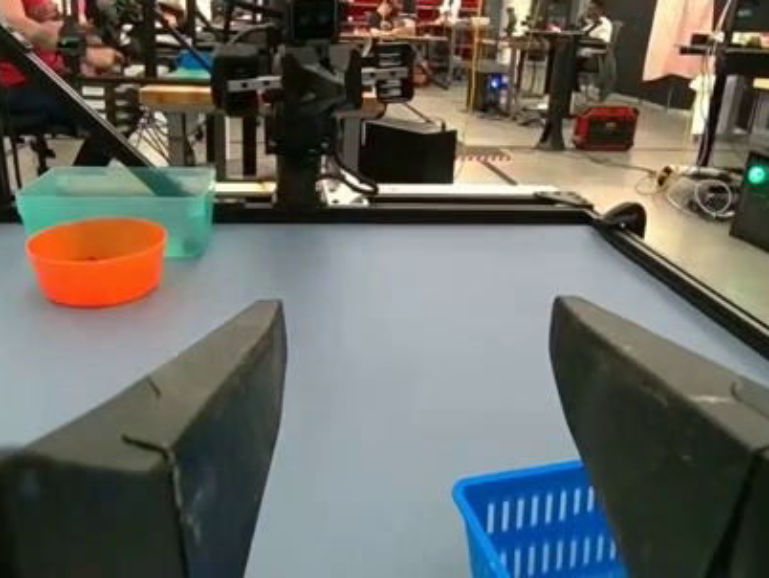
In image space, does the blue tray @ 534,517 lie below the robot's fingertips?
Yes.

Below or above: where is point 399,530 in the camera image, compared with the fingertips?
In the camera image, point 399,530 is below the fingertips.

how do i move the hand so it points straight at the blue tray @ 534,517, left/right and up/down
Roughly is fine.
Approximately 7 centimeters to the right and 16 centimeters down.

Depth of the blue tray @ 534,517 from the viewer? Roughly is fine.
27 centimeters, roughly.

